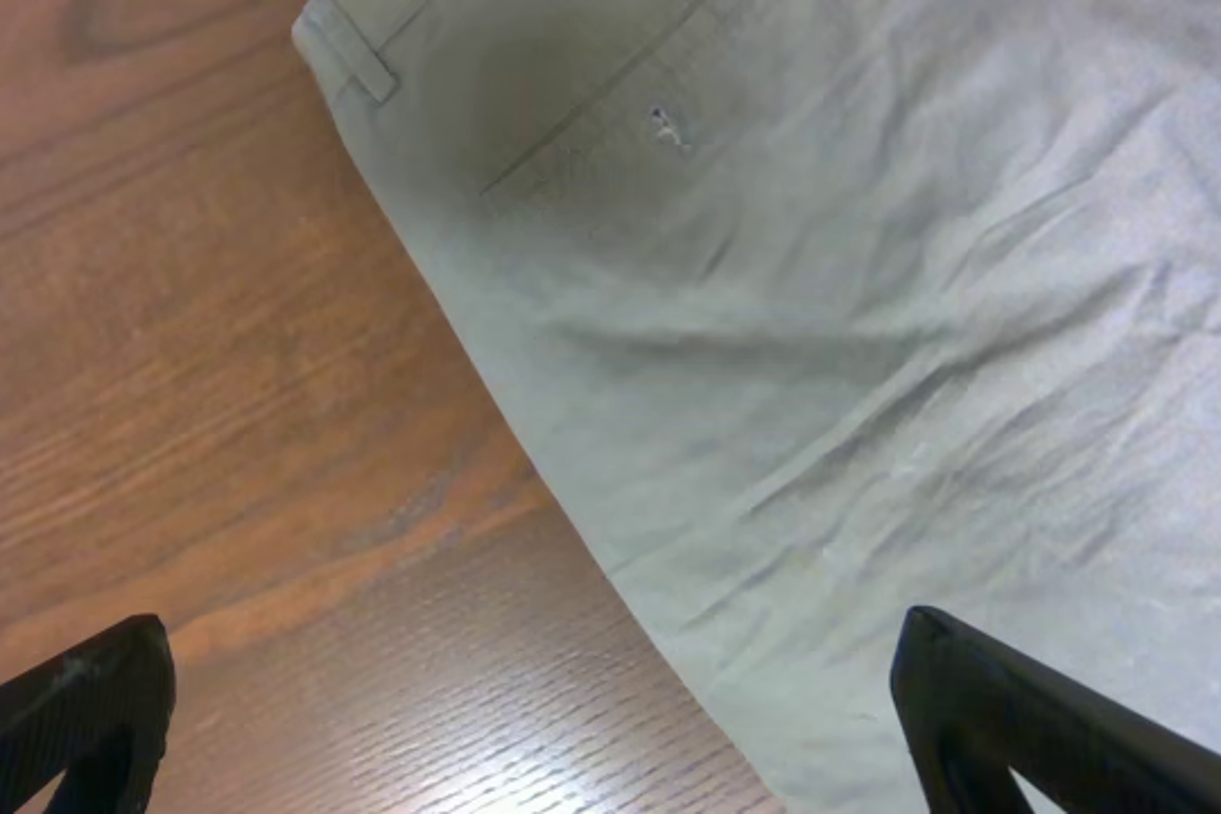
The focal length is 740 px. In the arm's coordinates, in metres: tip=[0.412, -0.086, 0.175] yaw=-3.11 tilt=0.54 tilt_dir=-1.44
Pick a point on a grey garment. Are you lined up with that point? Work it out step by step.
Grey garment: at (833, 238)
Going straight down, the gripper lands at: (559, 548)
Gap right in the image ≈ 0.095 m
Gap up in the image ≈ 0.108 m
Image right, in the arm's axes = (cos(yaw), sin(yaw)) = (cos(-3.11), sin(-3.11)) = (-1.000, -0.032)
Image up, in the arm's axes = (-sin(yaw), cos(yaw)) = (0.032, -1.000)
Move = gap right × image right + gap up × image up = 0.095 × (-1.000, -0.032) + 0.108 × (0.032, -1.000) = (-0.092, -0.111) m
Target = tip + move = (0.412, -0.086) + (-0.092, -0.111) = (0.320, -0.197) m
Length of the move = √((-0.092)² + (-0.111)²) = 0.144 m
Lined up (within 0.02 m)? 0.144 ≥ 0.02, so no
